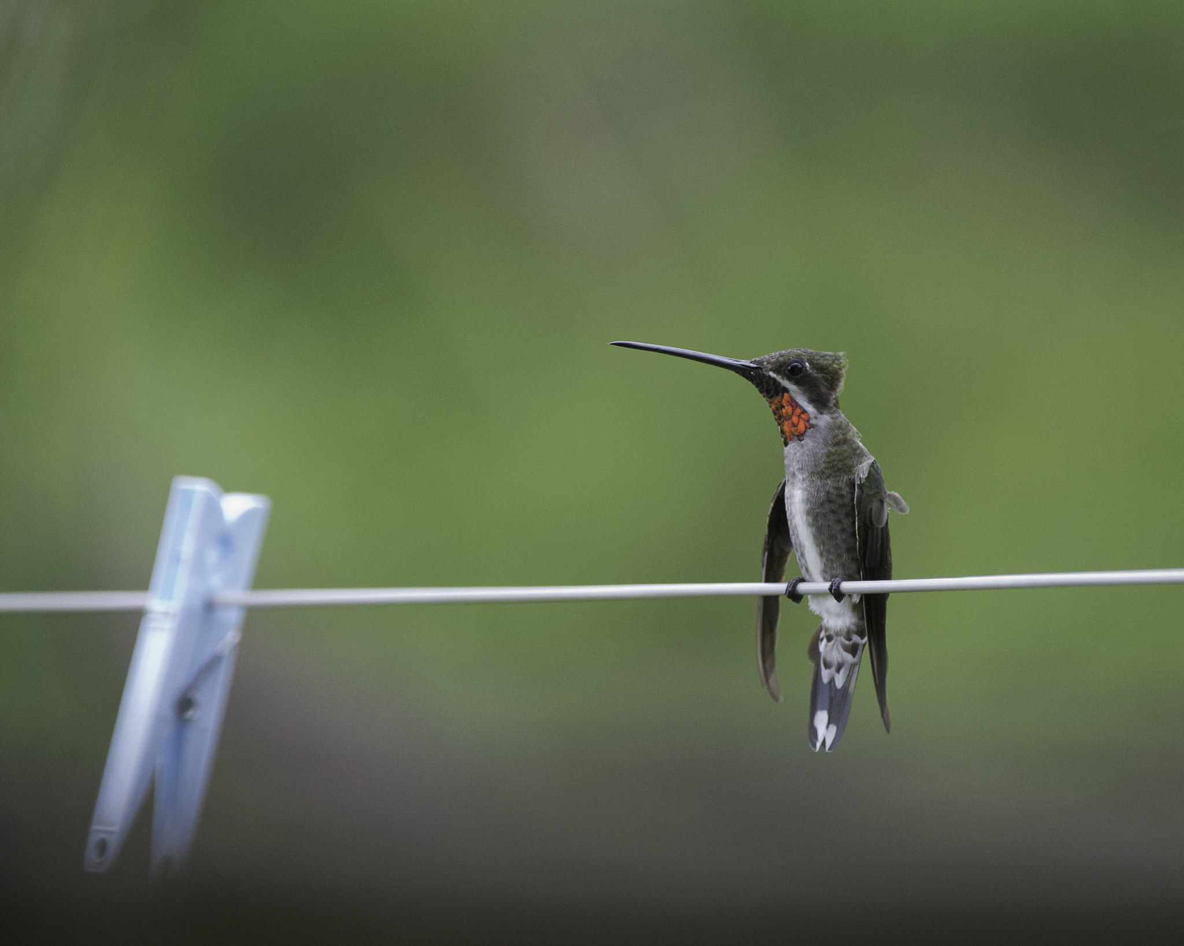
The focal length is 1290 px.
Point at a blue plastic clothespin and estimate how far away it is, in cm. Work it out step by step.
Location: (180, 671)
Endpoints: (109, 867), (215, 483)
Size in pixels = √((215 − 109)² + (867 − 483)²) = 398 px
Real size ≈ 8.0 cm
Depth = focal length × real size / size in pixels = 1290 × 8.0 / 398 = 25.9 cm
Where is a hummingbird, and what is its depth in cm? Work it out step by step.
Location: (818, 529)
Endpoints: (790, 348), (836, 742)
Size in pixels = √((836 − 790)² + (742 − 348)²) = 397 px
Real size ≈ 8.8 cm
Depth = focal length × real size / size in pixels = 1290 × 8.8 / 397 = 28.6 cm
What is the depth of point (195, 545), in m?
0.26
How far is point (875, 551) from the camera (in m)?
0.28
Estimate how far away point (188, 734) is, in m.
0.26
